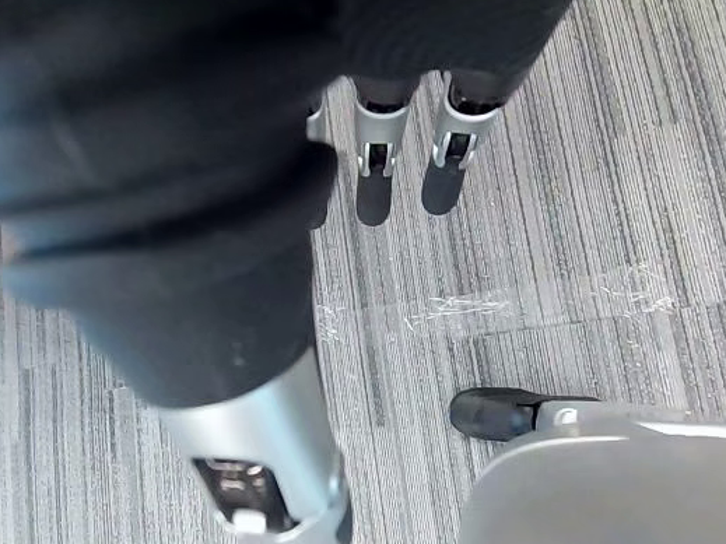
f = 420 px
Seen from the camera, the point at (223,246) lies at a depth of 4cm.
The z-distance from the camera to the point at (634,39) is 58cm.
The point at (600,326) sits 53cm from the camera.
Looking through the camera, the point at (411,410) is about 56cm away.
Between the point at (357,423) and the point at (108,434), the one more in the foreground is the point at (357,423).
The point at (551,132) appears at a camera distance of 58cm.
